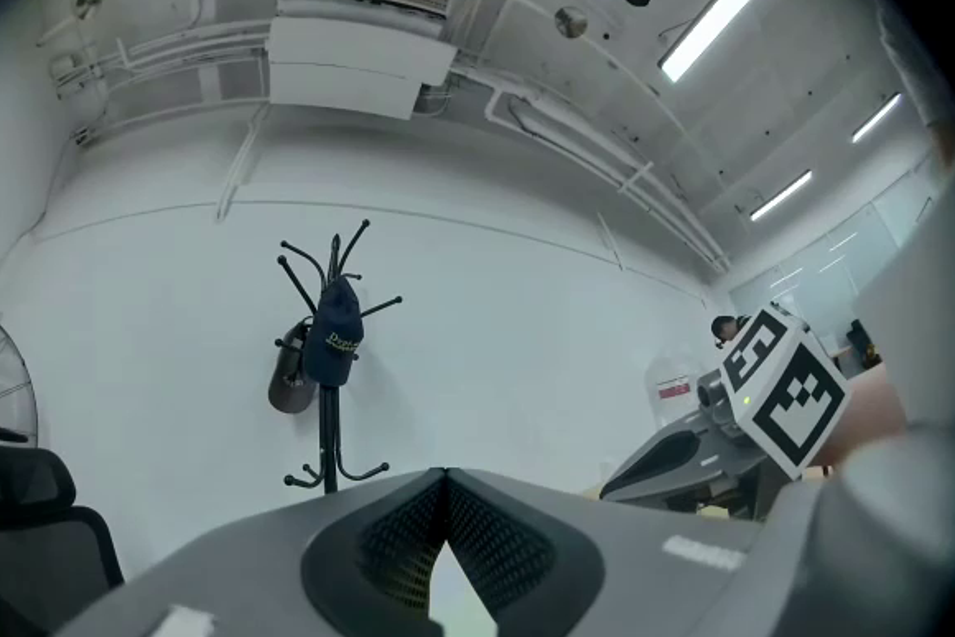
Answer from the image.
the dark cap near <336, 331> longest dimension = 232 millimeters
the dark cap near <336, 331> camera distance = 520 millimeters
